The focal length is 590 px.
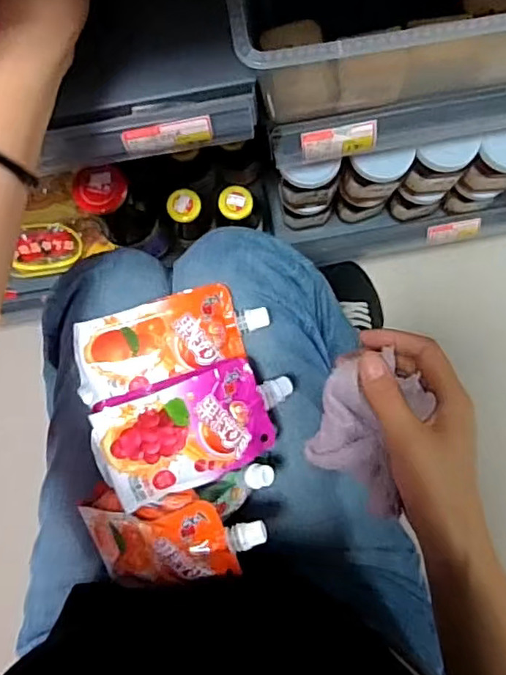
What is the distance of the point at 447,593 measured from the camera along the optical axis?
399 mm

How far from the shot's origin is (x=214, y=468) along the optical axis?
0.45 m

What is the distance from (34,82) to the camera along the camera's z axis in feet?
1.17

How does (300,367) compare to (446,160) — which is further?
(446,160)

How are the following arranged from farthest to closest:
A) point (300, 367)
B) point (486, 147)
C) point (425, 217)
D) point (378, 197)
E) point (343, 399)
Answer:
point (425, 217) > point (378, 197) > point (486, 147) > point (300, 367) > point (343, 399)

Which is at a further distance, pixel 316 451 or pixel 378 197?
pixel 378 197

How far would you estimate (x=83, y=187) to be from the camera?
1.950ft

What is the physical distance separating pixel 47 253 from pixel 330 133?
0.40 meters

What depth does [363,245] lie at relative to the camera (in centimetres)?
86.6

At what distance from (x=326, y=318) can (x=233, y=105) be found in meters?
0.23

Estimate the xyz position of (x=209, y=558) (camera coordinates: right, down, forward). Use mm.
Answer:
(-31, 158, 446)

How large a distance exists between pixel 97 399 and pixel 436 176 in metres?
0.44

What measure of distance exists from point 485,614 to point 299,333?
246mm

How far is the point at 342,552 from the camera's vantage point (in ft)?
1.72

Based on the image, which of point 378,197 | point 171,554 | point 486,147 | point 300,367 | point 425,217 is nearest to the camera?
point 171,554

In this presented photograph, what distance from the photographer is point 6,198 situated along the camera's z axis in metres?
0.36

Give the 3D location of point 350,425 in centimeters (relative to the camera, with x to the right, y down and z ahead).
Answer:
(6.7, 5.8, 40.8)

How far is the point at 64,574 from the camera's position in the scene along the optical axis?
531 millimetres

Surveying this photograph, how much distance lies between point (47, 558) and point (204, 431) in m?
0.21

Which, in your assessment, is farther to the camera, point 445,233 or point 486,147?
point 445,233

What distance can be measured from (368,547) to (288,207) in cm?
39.9

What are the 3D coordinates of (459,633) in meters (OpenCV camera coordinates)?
(0.134, 0.188, 0.398)

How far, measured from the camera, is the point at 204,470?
1.477ft
